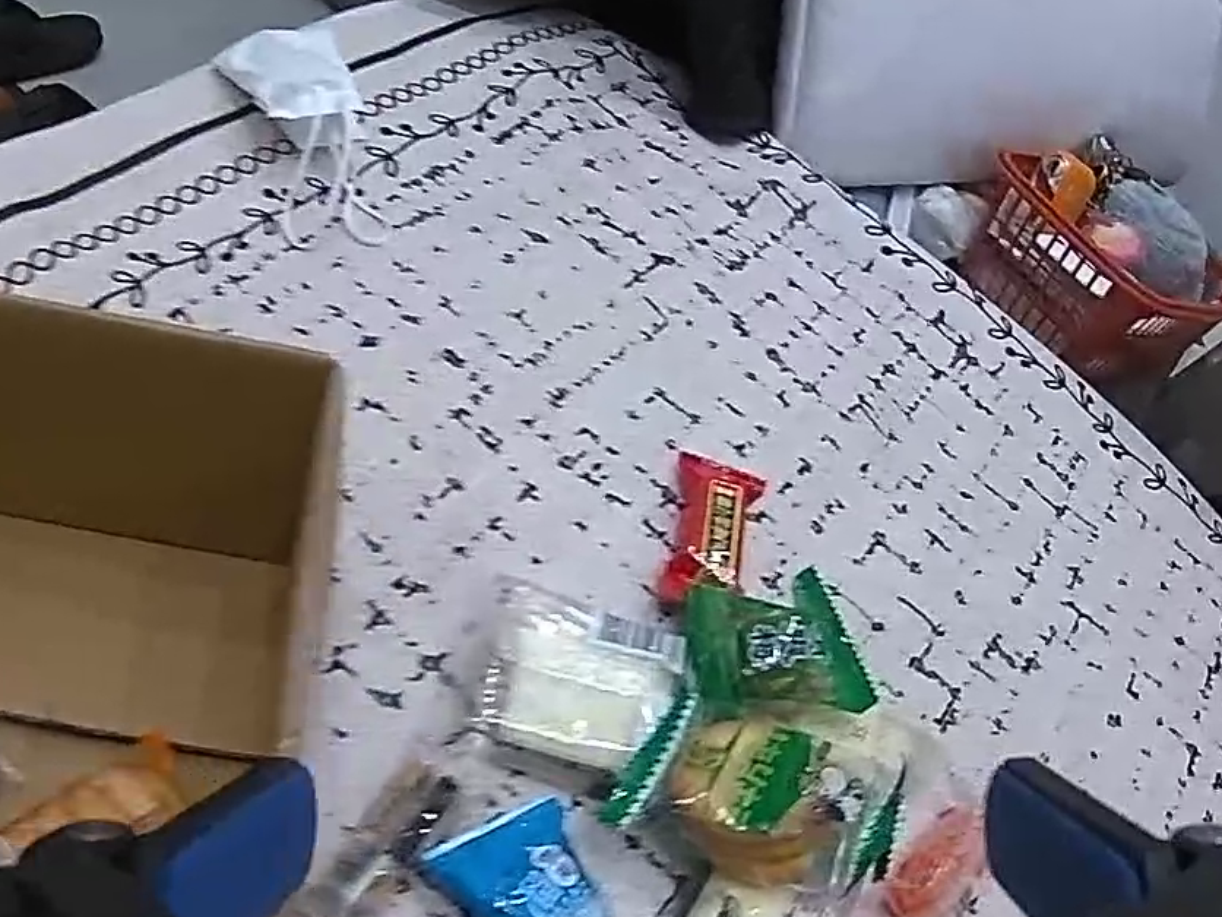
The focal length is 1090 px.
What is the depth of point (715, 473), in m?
0.402
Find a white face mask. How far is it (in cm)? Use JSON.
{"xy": [294, 78], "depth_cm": 41.4}
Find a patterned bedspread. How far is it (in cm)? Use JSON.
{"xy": [814, 297], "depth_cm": 50.6}
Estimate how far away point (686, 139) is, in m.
0.539
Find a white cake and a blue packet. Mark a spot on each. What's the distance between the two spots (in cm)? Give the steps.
White cake: pixel (572, 689), depth ~ 32.0 cm
Blue packet: pixel (541, 904), depth ~ 27.7 cm
Offset across the image ~ 5.3 cm
Depth offset = 32.0 - 27.7 = 4.3 cm
Distance = sqrt(offset across the image**2 + depth offset**2) = sqrt(5.3**2 + 4.3**2) = 6.8 cm
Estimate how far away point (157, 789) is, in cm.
25.2
